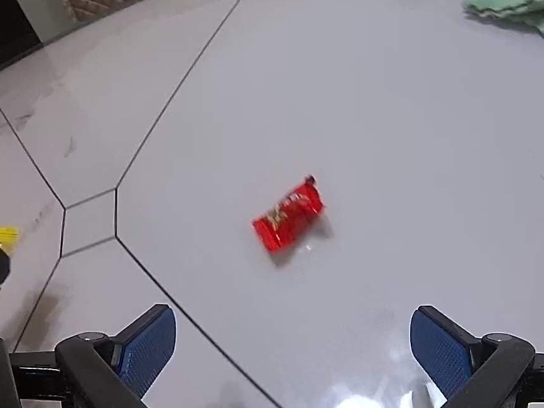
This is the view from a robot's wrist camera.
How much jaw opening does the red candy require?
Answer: 0.8 inches
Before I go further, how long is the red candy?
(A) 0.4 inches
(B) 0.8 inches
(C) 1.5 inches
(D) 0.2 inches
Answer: C
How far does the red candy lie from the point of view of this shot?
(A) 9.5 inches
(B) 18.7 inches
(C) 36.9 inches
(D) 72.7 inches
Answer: A
